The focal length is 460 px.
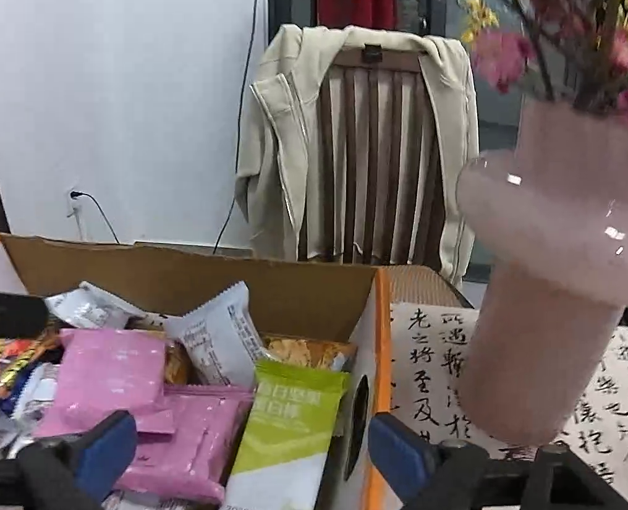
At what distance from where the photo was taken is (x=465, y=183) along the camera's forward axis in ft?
0.789

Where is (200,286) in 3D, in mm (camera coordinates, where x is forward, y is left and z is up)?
(315, 79, -22)

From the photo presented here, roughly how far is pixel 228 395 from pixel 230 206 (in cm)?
147.7

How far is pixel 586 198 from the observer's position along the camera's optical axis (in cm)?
18.7

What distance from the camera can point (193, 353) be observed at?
27.2 cm

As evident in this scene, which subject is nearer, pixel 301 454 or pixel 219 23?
pixel 301 454

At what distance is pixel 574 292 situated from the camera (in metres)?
0.190

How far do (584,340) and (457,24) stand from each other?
1640 millimetres

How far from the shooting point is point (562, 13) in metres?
0.169

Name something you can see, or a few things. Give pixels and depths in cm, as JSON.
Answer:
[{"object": "green packet", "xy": [284, 459], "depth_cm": 20.0}, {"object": "pink vase", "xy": [574, 292], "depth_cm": 19.0}]

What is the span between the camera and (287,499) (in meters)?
0.184

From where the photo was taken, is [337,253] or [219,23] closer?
[337,253]

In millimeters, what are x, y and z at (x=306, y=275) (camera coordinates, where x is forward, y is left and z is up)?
(303, 5, -13)

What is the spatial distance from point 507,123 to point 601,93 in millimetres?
1758

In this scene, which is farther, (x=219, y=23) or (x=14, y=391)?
(x=219, y=23)

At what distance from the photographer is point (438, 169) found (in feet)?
3.311

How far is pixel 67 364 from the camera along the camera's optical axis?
22.6 centimetres

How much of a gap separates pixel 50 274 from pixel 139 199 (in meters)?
1.399
